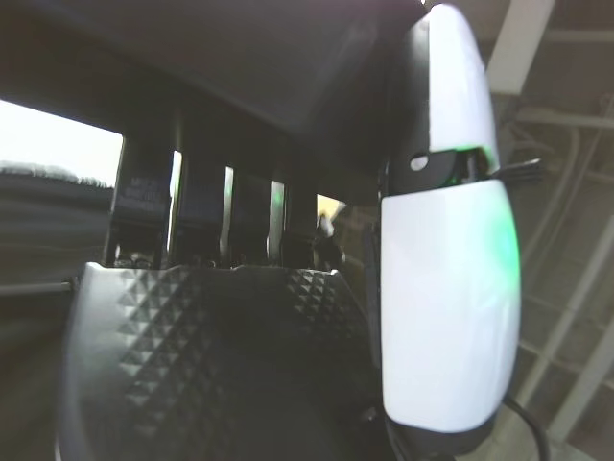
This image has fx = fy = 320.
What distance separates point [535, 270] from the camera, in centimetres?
About 200.7 cm from the camera.
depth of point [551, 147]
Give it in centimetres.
Its depth is about 198.0 cm.
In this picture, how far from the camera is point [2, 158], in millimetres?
Looks like 280 mm.
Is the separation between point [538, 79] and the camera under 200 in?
yes
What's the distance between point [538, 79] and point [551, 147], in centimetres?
Somewhere around 46.4 cm.
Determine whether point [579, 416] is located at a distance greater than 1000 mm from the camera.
yes
